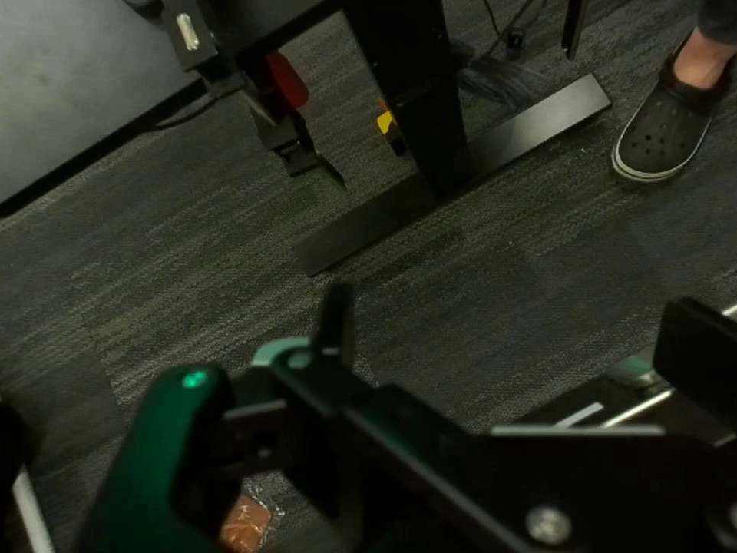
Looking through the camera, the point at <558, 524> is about 65 mm away.
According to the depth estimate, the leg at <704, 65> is 840 mm from the camera.
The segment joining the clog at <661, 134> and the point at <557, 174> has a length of 179 mm.
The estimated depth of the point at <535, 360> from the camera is 953 mm.
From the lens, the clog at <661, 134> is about 900 mm away.
